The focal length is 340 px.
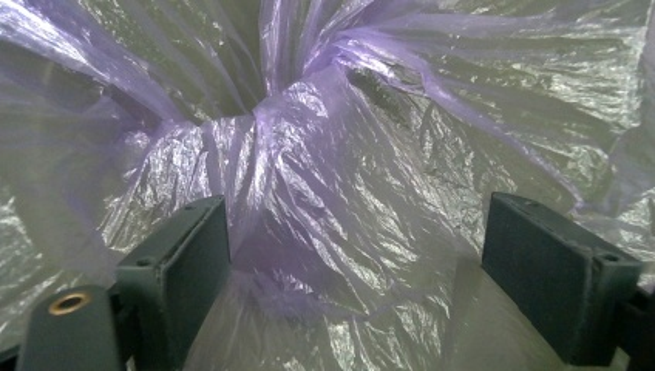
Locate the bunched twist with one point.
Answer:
[271,155]

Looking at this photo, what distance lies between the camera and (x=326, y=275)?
118mm

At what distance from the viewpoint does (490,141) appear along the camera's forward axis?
0.407ft

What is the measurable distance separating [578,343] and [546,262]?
16 mm

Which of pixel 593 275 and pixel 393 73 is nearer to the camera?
pixel 593 275

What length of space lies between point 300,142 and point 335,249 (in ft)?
0.134

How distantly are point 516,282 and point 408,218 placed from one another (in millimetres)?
43

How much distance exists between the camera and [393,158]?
4.90 inches

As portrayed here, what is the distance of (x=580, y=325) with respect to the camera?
63mm

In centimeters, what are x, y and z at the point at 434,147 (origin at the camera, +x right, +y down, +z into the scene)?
(4.1, -1.4, 12.7)

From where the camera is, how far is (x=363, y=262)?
116 millimetres

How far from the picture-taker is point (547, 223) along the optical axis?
73 mm

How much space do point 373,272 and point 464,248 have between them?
0.031m

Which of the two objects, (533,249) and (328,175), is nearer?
(533,249)

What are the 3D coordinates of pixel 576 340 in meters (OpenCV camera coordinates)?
(0.048, 0.030, 0.064)

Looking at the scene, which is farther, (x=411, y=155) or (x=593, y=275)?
(x=411, y=155)

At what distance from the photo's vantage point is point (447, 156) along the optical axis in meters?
0.126

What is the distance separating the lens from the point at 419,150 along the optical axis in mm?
127
